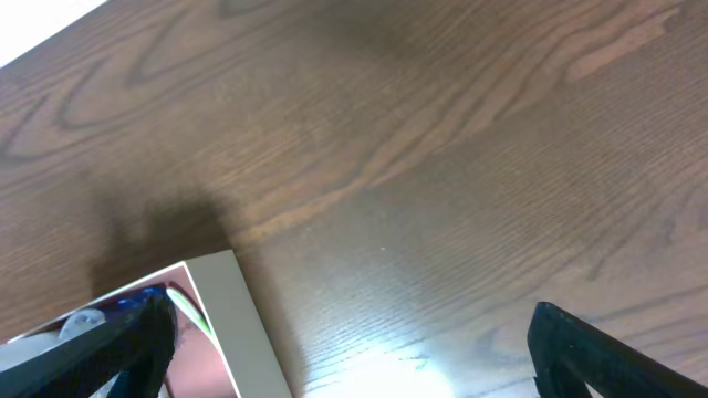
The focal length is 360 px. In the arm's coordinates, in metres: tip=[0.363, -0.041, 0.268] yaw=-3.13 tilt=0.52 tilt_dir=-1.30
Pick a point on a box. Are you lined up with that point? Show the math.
Box: at (205, 359)
Going straight down, the gripper lands at: (390, 250)
Error right in the picture ≈ -0.201 m
Error up in the picture ≈ -0.124 m
Picture right, in the arm's axes = (cos(yaw), sin(yaw)) = (cos(-3.13), sin(-3.13)) = (-1.000, -0.012)
Picture up, in the arm's axes = (-sin(yaw), cos(yaw)) = (0.012, -1.000)
Move = error right * picture right + error up * picture up = -0.201 * (-1.000, -0.012) + (-0.124) * (0.012, -1.000) = (0.200, 0.126) m
Goal = tip + move = (0.363, -0.041) + (0.200, 0.126) = (0.563, 0.085) m
Distance to move = sqrt(0.200^2 + 0.126^2) = 0.236 m
Lined up (within 0.02 m)? 0.236 >= 0.02, so no
